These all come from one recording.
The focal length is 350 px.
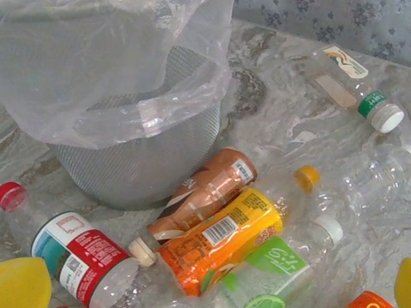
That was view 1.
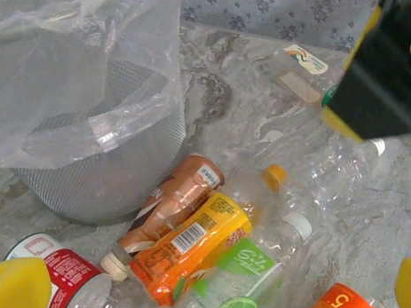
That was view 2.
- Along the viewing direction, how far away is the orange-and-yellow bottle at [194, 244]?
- Roughly 346 millimetres.
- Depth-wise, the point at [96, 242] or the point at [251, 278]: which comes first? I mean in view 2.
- The point at [251, 278].
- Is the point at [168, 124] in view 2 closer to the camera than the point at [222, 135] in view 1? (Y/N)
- Y.
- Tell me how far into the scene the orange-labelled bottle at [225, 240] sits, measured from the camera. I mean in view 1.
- Roughly 343 millimetres.
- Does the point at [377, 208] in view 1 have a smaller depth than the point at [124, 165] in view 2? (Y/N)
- N.
